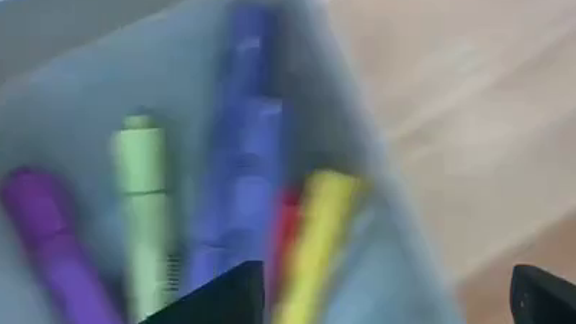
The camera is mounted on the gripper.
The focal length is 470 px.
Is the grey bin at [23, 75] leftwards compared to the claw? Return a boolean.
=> true
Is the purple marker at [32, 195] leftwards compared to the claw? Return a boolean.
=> true
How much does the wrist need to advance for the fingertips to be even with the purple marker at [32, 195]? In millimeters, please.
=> approx. 60 mm
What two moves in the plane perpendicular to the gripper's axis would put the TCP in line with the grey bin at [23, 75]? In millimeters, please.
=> left: 132 mm, up: 43 mm
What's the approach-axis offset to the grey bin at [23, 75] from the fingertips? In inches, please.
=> approx. 3 in
